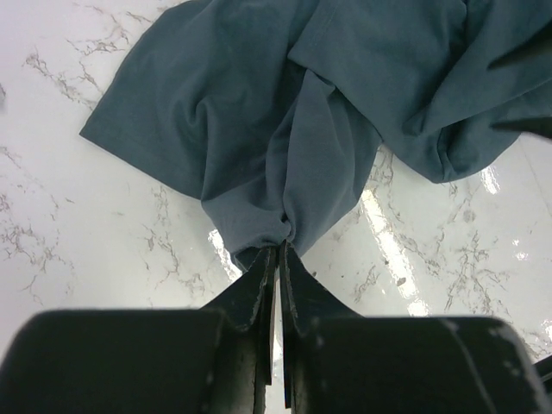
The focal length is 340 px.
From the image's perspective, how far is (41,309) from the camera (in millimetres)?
309

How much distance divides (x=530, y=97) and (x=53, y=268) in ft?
1.51

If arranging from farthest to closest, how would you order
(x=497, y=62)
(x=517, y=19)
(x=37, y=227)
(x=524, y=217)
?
(x=524, y=217) → (x=37, y=227) → (x=517, y=19) → (x=497, y=62)

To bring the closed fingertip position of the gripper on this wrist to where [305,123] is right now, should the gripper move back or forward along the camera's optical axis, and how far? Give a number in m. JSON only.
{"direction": "forward", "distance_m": 0.094}

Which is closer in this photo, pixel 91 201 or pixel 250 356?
pixel 250 356

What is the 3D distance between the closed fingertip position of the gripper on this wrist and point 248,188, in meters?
0.12

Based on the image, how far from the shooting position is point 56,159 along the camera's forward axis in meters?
0.31

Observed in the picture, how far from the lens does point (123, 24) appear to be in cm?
30.6

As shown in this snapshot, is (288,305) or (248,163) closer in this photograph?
(288,305)

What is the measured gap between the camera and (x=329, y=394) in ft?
0.10

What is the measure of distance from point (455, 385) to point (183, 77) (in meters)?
0.31

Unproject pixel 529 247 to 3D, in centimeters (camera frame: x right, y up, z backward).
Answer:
(25.0, -3.9, -33.6)

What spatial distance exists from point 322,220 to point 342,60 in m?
0.14

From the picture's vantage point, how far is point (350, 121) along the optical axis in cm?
28.1

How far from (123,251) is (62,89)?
0.16 meters

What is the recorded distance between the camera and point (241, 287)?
0.308ft

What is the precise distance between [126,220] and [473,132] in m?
0.33

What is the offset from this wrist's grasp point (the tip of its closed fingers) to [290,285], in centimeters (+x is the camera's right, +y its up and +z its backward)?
(0.4, -0.3, 5.4)

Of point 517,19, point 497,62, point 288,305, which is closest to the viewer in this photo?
point 288,305

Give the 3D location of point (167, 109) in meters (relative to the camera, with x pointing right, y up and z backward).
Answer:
(-0.098, 0.086, -0.292)

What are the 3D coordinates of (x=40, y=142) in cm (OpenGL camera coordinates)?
(-21.9, 6.0, -30.5)

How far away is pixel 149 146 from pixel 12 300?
0.19 metres

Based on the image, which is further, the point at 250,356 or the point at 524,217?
the point at 524,217

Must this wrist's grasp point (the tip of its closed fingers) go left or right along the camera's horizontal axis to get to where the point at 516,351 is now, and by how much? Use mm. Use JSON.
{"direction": "right", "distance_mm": 25}

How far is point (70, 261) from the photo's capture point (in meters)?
0.31

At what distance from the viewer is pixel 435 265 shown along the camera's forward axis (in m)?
0.33

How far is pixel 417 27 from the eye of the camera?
0.926 feet
